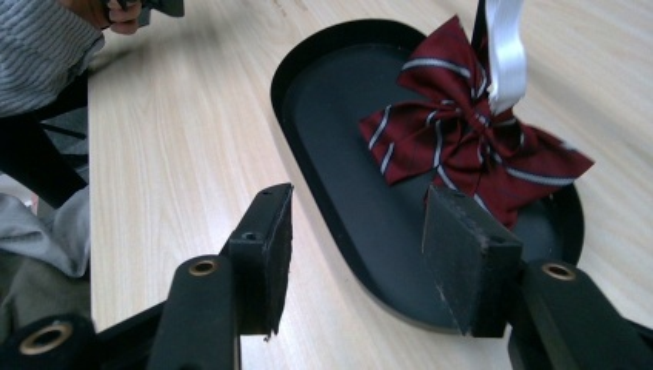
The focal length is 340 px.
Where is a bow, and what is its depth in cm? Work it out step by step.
Position in the image: (498, 159)
Edge pixels: (400, 75), (521, 205)
Apparent span = √((521 − 400)² + (205 − 75)²) = 178 px
Physical span ≈ 12.2 cm
Depth = focal length × physical span ÷ apparent span = 340 × 12.2 ÷ 178 = 23.3 cm
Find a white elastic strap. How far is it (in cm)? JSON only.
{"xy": [507, 90], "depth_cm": 13.6}
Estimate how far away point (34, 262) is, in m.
0.347
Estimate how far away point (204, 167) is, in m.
0.316
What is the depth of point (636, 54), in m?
0.284
